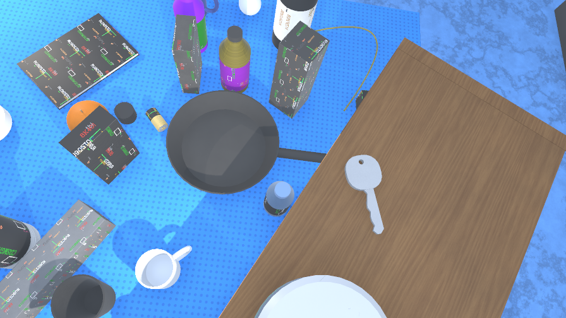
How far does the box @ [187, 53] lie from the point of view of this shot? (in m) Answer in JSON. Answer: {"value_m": 0.743}
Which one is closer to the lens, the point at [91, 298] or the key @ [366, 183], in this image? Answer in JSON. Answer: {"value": "key @ [366, 183]"}
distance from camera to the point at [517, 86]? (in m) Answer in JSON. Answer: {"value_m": 1.864}
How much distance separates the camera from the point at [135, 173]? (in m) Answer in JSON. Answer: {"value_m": 0.815}
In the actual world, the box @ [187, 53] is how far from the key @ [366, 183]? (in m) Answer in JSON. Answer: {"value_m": 0.569}
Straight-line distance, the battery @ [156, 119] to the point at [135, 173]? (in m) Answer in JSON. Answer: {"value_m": 0.124}
